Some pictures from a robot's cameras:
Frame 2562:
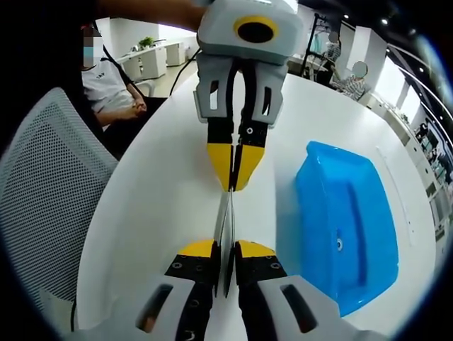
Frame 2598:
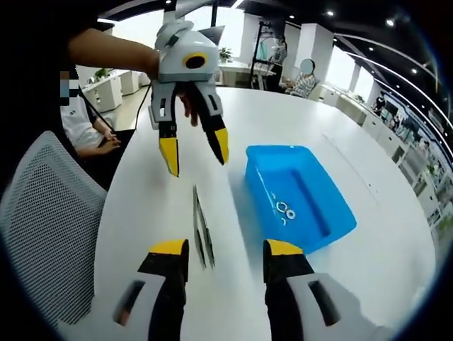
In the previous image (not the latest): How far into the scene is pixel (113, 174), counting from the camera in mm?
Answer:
About 159 mm from the camera.
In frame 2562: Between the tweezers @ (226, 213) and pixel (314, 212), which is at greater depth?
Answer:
I'd go with the tweezers @ (226, 213).
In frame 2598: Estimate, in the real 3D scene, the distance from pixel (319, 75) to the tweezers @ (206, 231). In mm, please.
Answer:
That's roughly 4742 mm.
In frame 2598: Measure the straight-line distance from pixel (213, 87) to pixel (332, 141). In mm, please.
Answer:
Roughly 428 mm in a straight line.
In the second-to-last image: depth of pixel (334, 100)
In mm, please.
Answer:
Pixel (334, 100) sits about 418 mm away.
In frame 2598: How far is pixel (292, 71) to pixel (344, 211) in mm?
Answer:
I'd say 4363 mm.
